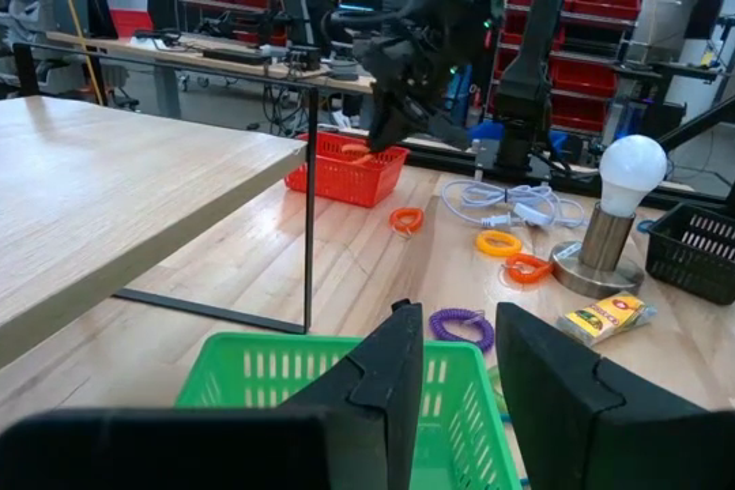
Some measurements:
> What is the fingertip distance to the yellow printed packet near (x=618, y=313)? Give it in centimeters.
About 32.7 centimeters from the yellow printed packet near (x=618, y=313).
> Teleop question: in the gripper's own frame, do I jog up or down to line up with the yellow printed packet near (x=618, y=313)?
For pointing at the yellow printed packet near (x=618, y=313), the required vertical shift in the gripper frame is down.
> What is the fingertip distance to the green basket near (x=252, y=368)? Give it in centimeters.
About 18.4 centimeters from the green basket near (x=252, y=368).
